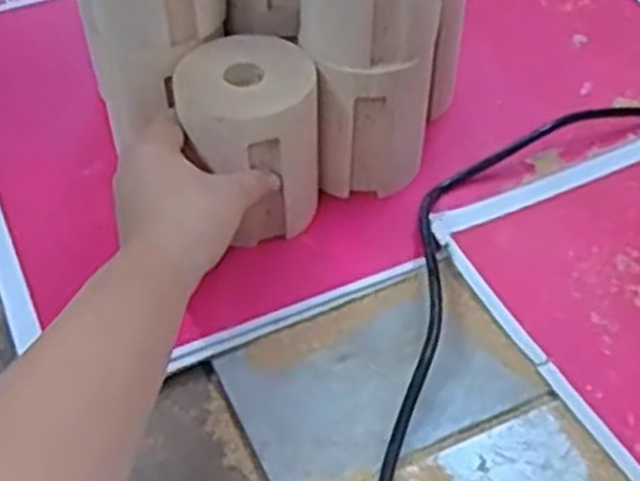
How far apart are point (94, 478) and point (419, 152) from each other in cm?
33.2

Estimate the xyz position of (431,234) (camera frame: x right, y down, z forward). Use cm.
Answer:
(6.6, -0.4, 52.9)

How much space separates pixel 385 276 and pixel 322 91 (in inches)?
4.50

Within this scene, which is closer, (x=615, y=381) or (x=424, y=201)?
(x=615, y=381)

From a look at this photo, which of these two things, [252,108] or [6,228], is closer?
[252,108]

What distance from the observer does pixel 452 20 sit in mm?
571

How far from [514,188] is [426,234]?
80mm

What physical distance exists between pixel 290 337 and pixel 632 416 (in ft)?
0.592

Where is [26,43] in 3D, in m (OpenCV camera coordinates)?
(-0.216, -0.145, 0.638)

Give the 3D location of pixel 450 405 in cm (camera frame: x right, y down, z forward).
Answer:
(6.7, 8.5, 46.4)

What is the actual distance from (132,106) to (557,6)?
0.369 m

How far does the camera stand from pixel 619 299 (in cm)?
50.9

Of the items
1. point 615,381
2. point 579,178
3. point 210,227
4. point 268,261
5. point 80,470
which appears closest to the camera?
point 80,470

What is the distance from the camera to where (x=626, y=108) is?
619mm

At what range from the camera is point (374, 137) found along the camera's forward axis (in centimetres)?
53.2

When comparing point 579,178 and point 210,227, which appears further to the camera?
point 579,178

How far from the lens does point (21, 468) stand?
1.003ft

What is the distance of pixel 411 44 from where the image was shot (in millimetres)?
500

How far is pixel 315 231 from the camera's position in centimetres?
54.9

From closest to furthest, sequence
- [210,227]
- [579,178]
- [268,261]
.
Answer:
[210,227] → [268,261] → [579,178]

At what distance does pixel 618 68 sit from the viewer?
0.654 meters

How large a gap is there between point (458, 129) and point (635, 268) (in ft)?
0.507

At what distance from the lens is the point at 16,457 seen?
307 mm
